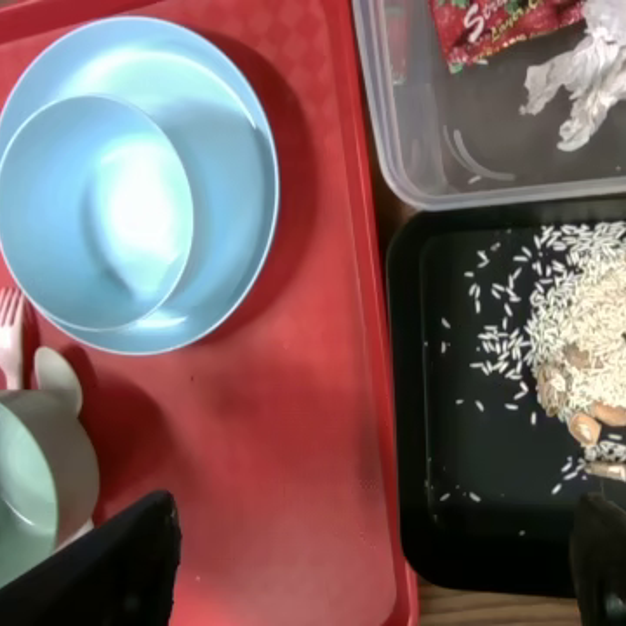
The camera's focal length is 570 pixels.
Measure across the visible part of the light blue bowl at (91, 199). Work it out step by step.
True size ≈ 12.2 cm
Edges: (93, 96), (93, 329)
Size in the image = 329 - 96 = 233 px
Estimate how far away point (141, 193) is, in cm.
32.8
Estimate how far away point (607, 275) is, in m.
0.276
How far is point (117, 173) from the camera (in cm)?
32.9
